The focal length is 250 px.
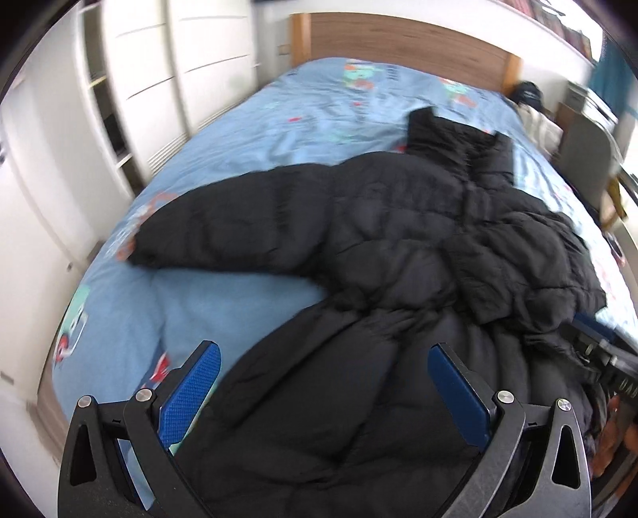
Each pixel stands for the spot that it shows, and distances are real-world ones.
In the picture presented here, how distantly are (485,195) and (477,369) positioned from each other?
1.080 ft

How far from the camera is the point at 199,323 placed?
0.282 meters

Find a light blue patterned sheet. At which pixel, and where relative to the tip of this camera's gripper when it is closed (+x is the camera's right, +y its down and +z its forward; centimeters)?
[239, 132], offset (-25.1, -44.8, 48.5)

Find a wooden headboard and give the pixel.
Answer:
(399, 40)

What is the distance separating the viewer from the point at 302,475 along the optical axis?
0.468ft

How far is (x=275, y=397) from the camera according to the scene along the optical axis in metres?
0.184

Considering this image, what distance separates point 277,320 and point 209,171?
1.330 ft

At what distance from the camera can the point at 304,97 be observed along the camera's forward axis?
83.8cm

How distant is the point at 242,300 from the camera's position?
0.299 metres

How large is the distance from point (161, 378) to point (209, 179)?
0.409 m

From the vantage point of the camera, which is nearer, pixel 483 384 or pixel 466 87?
pixel 483 384

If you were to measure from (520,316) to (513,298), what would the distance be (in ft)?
0.081

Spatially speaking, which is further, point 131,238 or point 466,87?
point 466,87

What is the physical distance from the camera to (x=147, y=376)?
0.241m

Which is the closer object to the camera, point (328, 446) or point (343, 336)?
point (328, 446)

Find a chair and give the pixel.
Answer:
(586, 152)

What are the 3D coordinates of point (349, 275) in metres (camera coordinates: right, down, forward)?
(0.025, 0.006, 0.246)

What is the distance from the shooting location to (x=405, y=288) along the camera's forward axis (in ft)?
0.775

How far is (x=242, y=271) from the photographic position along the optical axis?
1.026 feet

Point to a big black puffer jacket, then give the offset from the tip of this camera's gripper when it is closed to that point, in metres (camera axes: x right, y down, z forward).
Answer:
(379, 247), offset (0.062, -0.060, 0.139)

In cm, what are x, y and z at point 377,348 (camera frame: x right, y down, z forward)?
(4.7, 6.8, 20.5)
